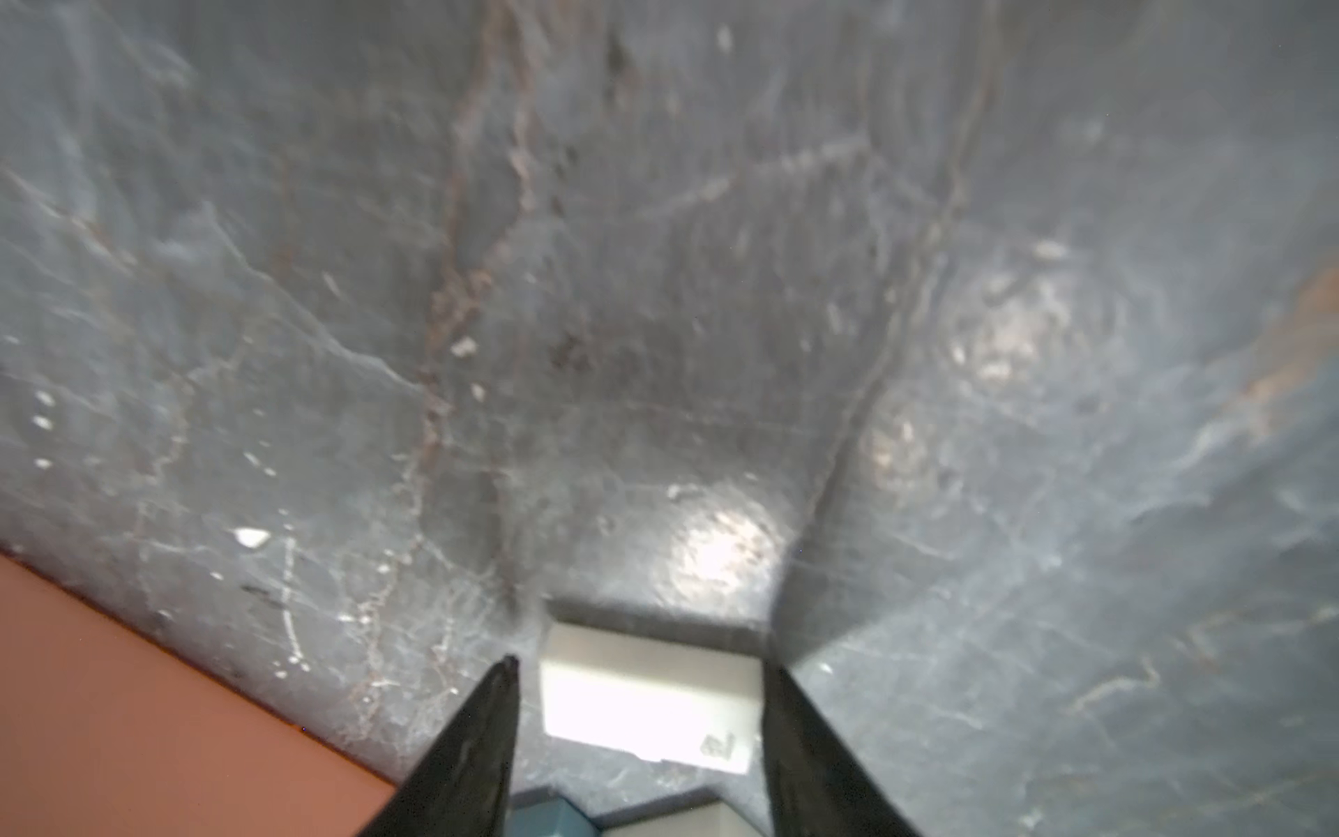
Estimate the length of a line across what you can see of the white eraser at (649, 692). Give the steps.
Physical size ~ 2.5 cm
Edges: (639, 756), (659, 641)
Size in the image = sqrt((659 - 639)**2 + (756 - 641)**2) = 117 px
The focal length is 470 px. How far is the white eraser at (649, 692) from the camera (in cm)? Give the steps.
Depth = focal length * physical size / size in the image = 470 * 2.5 / 117 = 10.0 cm
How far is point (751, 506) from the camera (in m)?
0.081
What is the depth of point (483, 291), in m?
0.071
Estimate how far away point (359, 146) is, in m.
0.065
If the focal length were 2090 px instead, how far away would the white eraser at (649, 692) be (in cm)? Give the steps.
Depth = focal length * physical size / size in the image = 2090 * 2.5 / 117 = 44.7 cm
